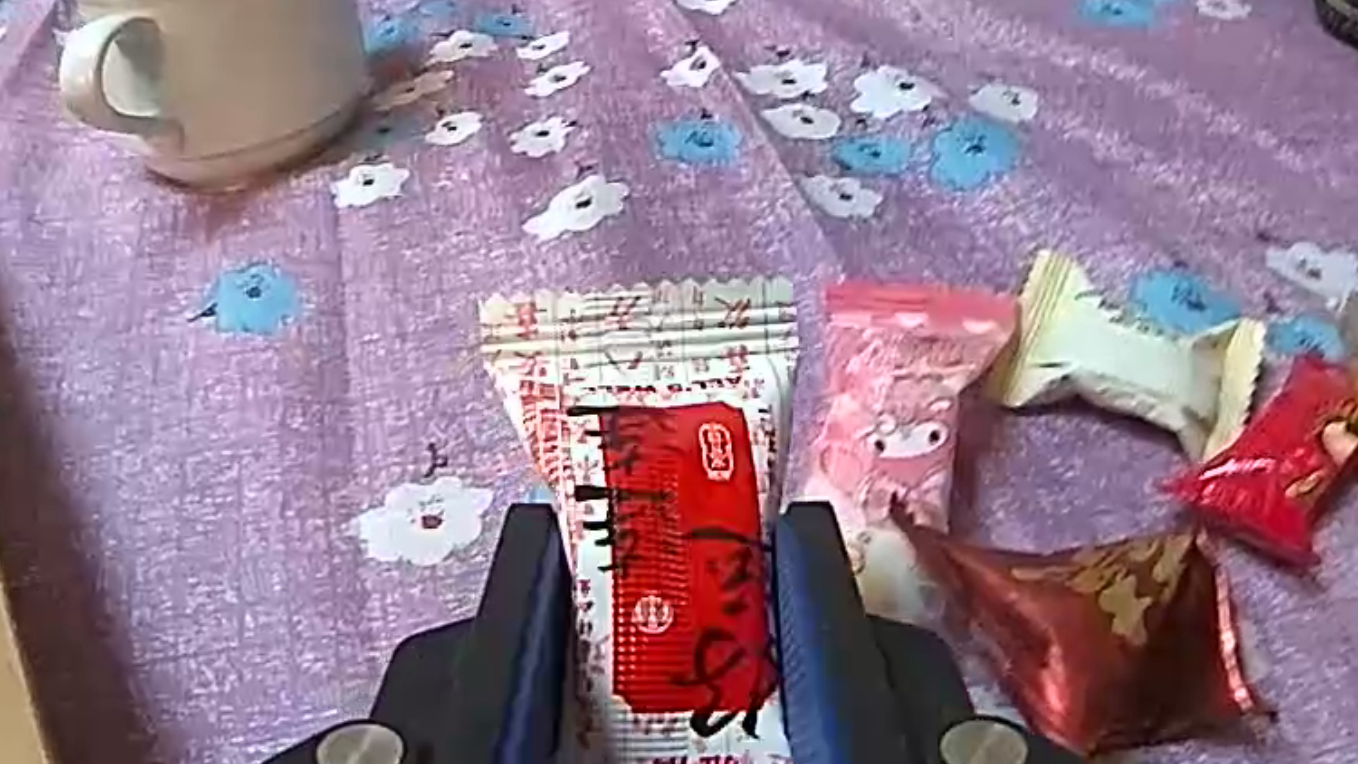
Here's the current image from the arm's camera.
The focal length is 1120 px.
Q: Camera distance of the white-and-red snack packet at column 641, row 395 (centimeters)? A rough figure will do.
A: 13
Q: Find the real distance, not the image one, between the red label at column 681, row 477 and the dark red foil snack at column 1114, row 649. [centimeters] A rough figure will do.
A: 8
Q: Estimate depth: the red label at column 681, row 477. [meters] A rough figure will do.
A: 0.12
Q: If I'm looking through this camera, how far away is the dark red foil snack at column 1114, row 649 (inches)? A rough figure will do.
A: 6
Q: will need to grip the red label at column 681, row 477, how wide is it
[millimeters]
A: 16
